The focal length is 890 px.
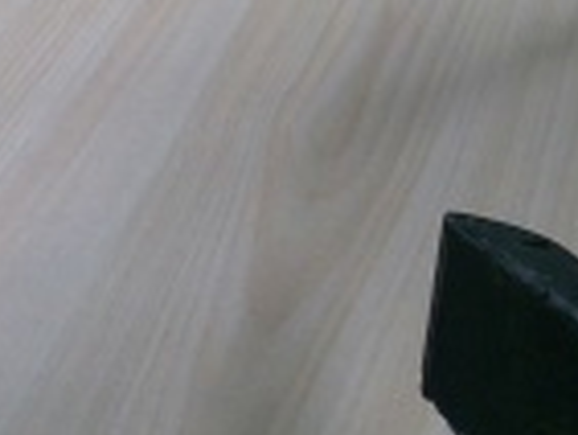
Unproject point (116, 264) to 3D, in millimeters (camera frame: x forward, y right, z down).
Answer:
(190, -37, 10)

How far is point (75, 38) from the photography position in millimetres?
234

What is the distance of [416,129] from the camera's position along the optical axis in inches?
8.95

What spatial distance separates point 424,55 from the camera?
9.68 inches

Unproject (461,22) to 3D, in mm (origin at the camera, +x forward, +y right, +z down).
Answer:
(257, 45, -53)

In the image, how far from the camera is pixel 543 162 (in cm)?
22.6

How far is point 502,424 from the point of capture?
95mm

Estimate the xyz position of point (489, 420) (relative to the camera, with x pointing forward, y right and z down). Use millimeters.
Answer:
(97, 20, 21)

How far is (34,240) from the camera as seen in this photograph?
0.628 feet

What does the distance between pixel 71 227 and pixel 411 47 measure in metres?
0.107

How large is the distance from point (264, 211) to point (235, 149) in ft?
0.065

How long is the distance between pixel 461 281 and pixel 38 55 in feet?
0.520

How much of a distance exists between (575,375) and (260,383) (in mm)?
100

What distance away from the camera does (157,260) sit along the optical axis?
0.192m

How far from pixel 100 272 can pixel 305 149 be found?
6.0 cm

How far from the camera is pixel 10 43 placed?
230mm

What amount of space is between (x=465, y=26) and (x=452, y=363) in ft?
0.546

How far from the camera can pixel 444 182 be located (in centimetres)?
21.7
